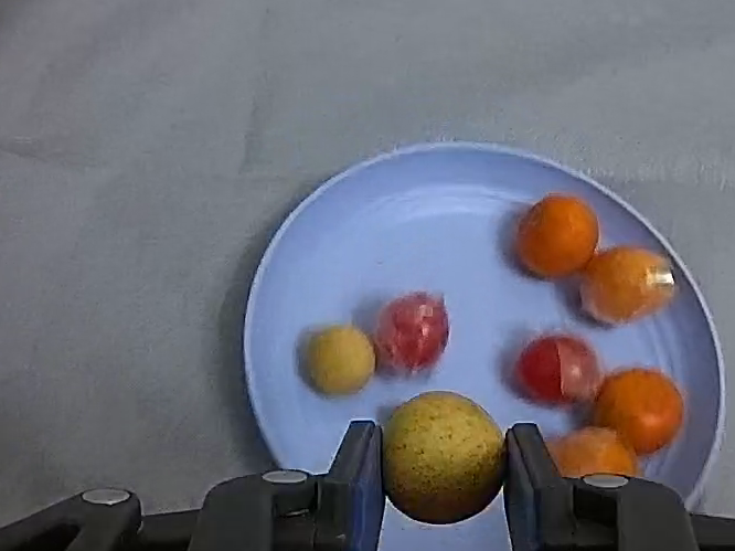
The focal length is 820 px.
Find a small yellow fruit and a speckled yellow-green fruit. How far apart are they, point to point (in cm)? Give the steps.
Small yellow fruit: pixel (338, 359), depth ≈ 30.3 cm
Speckled yellow-green fruit: pixel (441, 455), depth ≈ 12.7 cm
Difference across the image ≈ 4.2 cm
Depth difference = 30.3 − 12.7 = 17.6 cm
Total distance = √(difference across the image² + depth difference²) = √(4.2² + 17.6²) = 18.1 cm
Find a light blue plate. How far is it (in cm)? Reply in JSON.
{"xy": [406, 211], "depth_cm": 35.9}
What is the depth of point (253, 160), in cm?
36.9
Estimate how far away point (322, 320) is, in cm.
32.4
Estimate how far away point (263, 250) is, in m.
0.34
